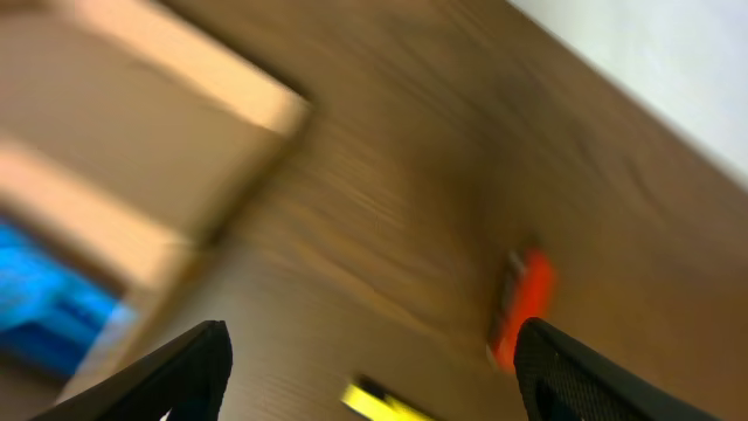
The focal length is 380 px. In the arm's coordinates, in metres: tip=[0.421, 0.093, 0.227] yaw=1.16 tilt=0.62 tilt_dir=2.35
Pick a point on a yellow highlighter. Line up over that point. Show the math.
Yellow highlighter: at (369, 399)
Where the gripper would land: (301, 286)
Gap right in the image ≈ 0.057 m
Gap up in the image ≈ -0.091 m
Image right, in the arm's axes = (cos(yaw), sin(yaw)) = (cos(1.16), sin(1.16)) = (0.399, 0.917)
Image up, in the arm's axes = (-sin(yaw), cos(yaw)) = (-0.917, 0.399)
Move = gap right × image right + gap up × image up = 0.057 × (0.399, 0.917) + (-0.091) × (-0.917, 0.399) = (0.106, 0.016) m
Goal = tip + move = (0.421, 0.093) + (0.106, 0.016) = (0.527, 0.109) m
Length of the move = √(0.106² + 0.016²) = 0.107 m
Already lined up (within 0.02 m)? 0.107 ≥ 0.02, so no
